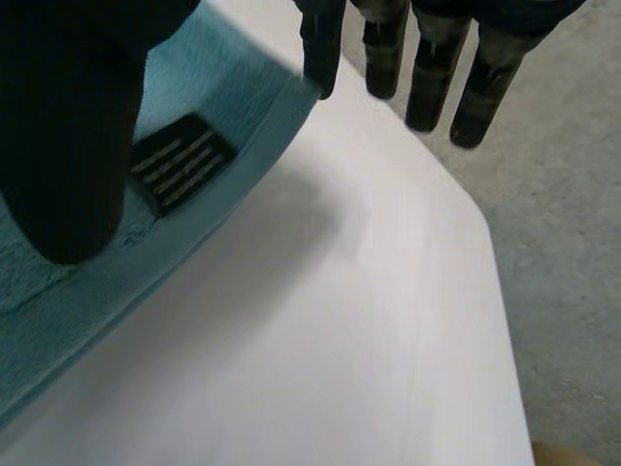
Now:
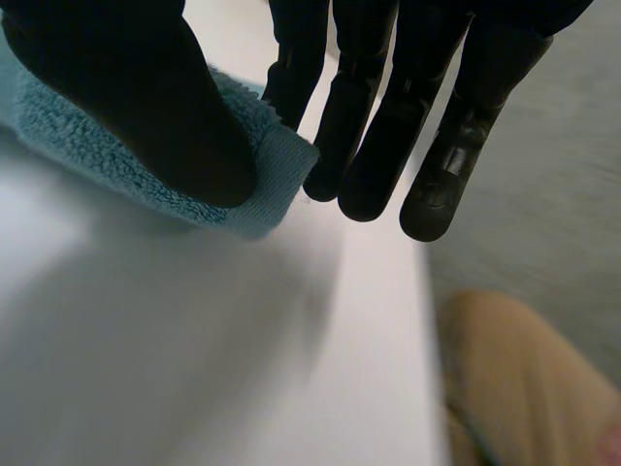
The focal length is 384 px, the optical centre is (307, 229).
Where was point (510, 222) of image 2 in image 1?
[570, 335]
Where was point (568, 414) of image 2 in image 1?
out of view
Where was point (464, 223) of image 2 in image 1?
[516, 325]
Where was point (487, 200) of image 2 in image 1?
[548, 307]
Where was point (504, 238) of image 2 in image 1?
[558, 349]
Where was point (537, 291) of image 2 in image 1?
[584, 410]
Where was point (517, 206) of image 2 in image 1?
[582, 320]
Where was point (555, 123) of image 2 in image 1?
out of view
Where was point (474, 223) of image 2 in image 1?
[528, 328]
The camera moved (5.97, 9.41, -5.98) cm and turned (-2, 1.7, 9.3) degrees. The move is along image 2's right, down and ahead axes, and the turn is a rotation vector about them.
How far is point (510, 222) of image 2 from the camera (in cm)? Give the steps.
Match in image 1: (570, 335)
Lens distortion: small
Corrected for the turn = (570, 335) rotated by (2, -1.7, -9.3) degrees = (564, 277)
Disparity in y = 277 - 222 = 55 px
Pixels from centre = 277 - 229 = 48 px
Depth = (focal length · move down - pixels from centre · move ahead) / disparity = (384 · 9.41 - 48 · (-5.98)) / 55 = (3613.44 - (-287.04)) / 55 = 3900.48 / 55 = 70.9 cm
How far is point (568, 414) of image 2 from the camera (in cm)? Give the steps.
Match in image 1: out of view, so can't triangulate
Estimated depth ≈ 39.0 cm
